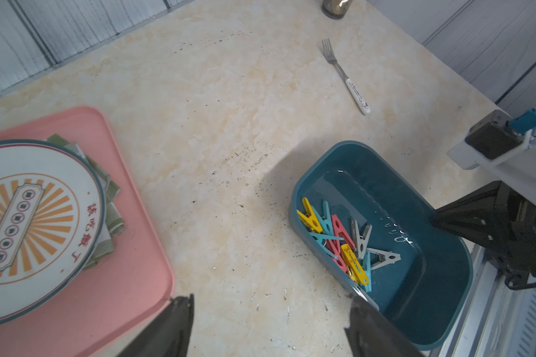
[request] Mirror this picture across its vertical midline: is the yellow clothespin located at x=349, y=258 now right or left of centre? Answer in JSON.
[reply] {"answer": "left"}
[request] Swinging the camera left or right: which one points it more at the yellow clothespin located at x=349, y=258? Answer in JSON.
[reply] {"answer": "right"}
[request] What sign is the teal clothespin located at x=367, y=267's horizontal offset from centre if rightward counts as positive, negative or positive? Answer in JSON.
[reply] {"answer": "positive"}
